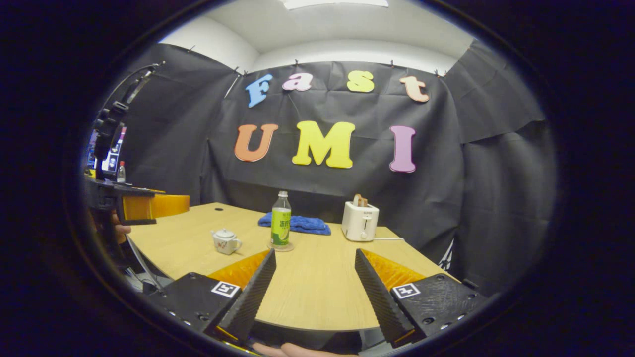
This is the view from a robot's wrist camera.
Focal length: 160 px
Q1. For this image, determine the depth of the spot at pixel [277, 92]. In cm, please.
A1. That's 104.6 centimeters.

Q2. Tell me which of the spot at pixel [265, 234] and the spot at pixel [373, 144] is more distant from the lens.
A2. The spot at pixel [373, 144] is deeper.

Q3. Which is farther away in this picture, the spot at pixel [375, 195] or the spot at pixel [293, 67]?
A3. the spot at pixel [293, 67]

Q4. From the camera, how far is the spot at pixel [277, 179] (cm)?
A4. It's roughly 96.0 centimeters from the lens.

